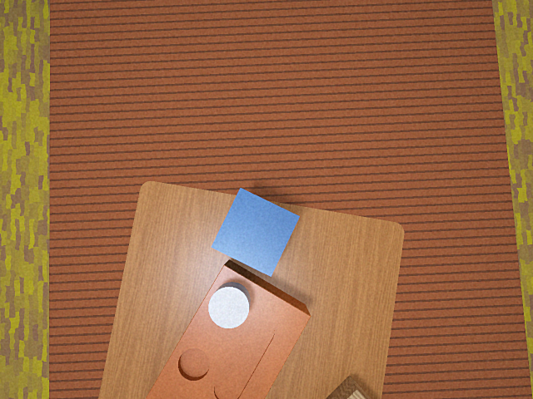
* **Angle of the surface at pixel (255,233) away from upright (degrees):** 90 degrees
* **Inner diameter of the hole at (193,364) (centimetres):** 2.9 centimeters
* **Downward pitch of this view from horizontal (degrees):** 86 degrees
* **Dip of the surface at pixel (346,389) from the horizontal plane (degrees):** 90 degrees
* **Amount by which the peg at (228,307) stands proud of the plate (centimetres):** 2.4 centimeters
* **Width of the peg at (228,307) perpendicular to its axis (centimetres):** 3.5 centimeters
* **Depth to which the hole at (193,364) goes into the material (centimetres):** 0.7 centimeters
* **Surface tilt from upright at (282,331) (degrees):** 90 degrees
